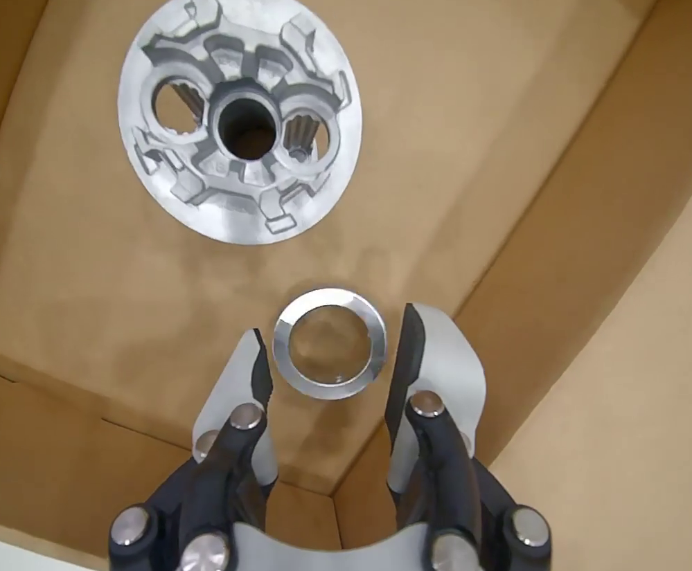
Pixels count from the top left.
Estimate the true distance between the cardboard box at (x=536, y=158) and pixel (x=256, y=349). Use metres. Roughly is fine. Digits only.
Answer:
0.15
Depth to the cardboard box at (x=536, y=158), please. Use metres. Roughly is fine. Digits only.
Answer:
0.15
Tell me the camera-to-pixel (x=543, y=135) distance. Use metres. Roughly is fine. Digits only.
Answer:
0.15
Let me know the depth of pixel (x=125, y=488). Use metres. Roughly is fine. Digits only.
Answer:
0.13
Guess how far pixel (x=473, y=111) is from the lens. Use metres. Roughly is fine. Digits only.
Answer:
0.14
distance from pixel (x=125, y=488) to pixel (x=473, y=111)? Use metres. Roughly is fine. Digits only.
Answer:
0.22
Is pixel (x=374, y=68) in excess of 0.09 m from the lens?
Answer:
yes
